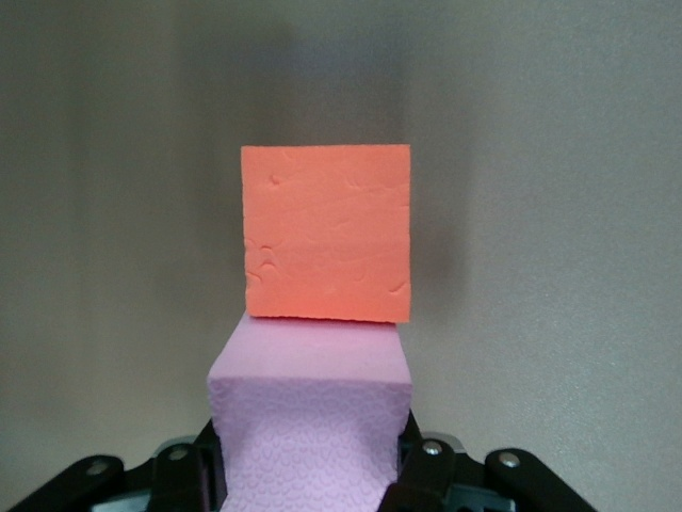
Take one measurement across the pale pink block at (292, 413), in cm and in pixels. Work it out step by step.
Actual span ≈ 5.9 cm
Edges: (211, 413), (408, 413)
Apparent span = 408 − 211 = 197 px
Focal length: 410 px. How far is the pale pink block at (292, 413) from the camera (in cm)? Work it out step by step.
Distance from the camera = focal length × actual span ÷ apparent span = 410 × 5.9 ÷ 197 = 12.3 cm
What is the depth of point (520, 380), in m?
0.196
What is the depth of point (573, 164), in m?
0.180
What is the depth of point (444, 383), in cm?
20.5
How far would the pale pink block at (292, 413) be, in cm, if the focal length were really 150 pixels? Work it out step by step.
Distance from the camera = focal length × actual span ÷ apparent span = 150 × 5.9 ÷ 197 = 4.5 cm
